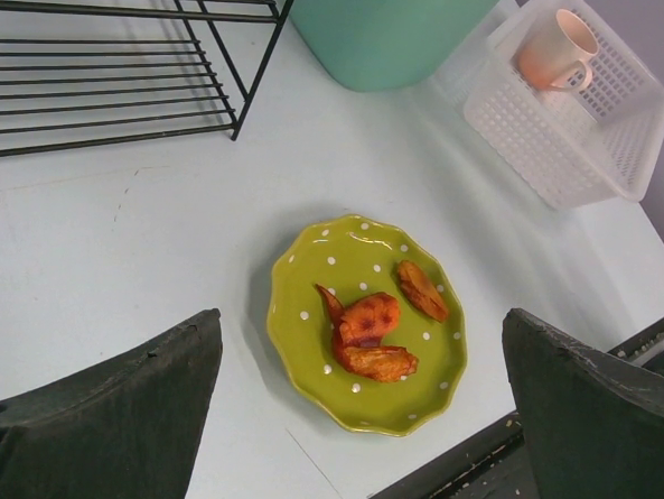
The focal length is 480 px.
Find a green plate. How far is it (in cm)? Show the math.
Pixel: (344, 256)
Opposite edges: (284, 254), (450, 396)
Apparent size = sqrt((450 - 284)^2 + (396 - 254)^2) = 218 px
Real size ≈ 19.0 cm
Distance = focal length * real size / apparent size = 480 * 19.0 / 218 = 41.8 cm
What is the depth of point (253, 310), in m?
0.39
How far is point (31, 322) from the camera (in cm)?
31.4
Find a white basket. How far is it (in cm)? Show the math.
Pixel: (525, 125)
Opposite edges: (495, 31), (648, 184)
Apparent size = sqrt((648 - 495)^2 + (184 - 31)^2) = 216 px
Real size ≈ 27.4 cm
Distance = focal length * real size / apparent size = 480 * 27.4 / 216 = 60.9 cm
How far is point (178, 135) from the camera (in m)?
0.42
